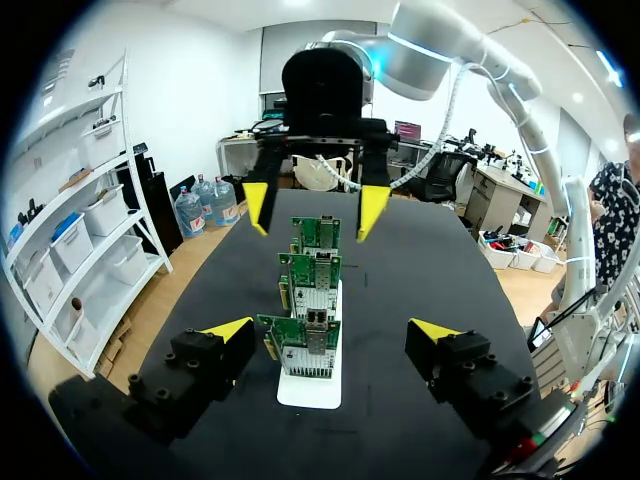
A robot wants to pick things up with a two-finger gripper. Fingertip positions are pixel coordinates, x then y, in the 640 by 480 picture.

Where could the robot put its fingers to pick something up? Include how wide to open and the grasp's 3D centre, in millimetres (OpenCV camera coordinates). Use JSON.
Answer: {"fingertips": [[253, 332], [349, 338]], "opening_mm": 83, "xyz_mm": [-25, 78, 163]}

